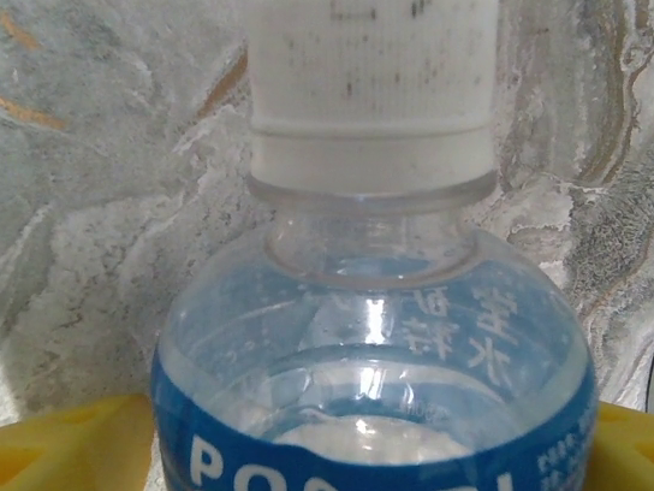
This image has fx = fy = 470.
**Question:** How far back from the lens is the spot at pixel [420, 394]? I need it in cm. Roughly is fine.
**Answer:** About 6 centimetres.

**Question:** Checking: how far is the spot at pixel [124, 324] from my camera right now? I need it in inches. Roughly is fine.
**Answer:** About 4 inches.

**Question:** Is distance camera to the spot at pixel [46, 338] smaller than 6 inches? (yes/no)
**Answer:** Yes.

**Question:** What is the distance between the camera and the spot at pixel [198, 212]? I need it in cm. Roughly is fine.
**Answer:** About 9 centimetres.

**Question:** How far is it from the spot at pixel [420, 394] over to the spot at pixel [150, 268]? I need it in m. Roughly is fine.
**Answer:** About 0.06 metres.

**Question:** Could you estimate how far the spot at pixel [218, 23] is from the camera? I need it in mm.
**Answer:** About 80 millimetres.

